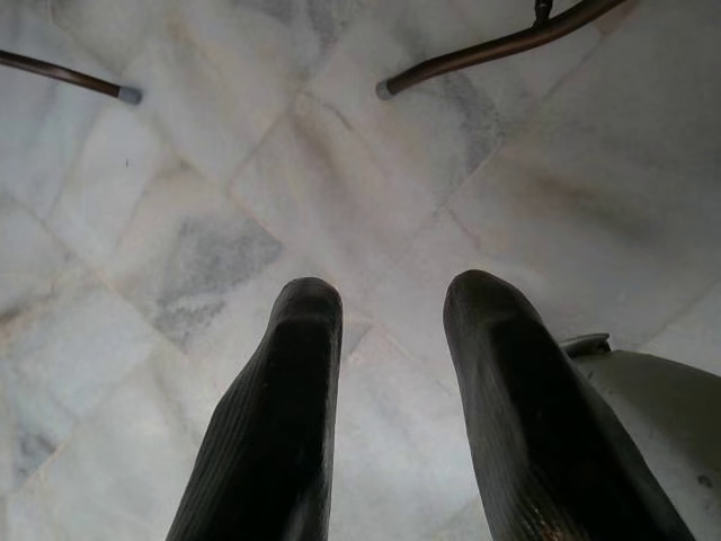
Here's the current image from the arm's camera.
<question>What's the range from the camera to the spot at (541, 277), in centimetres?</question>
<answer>64.0 cm</answer>
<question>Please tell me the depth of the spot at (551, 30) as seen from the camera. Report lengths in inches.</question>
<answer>21.6 in</answer>
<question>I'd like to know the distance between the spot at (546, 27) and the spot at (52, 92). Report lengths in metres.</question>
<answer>0.835 m</answer>
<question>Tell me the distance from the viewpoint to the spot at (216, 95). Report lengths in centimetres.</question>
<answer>74.5 cm</answer>
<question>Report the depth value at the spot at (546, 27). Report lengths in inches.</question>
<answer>21.6 in</answer>
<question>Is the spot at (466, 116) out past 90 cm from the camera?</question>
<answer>No</answer>
